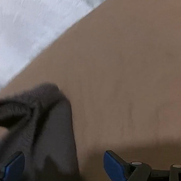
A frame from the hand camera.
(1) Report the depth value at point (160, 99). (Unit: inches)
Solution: 7.6 in.
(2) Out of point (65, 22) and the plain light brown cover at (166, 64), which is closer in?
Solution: Should be the plain light brown cover at (166, 64).
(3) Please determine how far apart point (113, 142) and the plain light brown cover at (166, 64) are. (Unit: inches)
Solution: It comes to 4.5 in.
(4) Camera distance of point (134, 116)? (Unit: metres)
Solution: Approximately 0.205 m.
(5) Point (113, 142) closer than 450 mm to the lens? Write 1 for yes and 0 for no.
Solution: 1
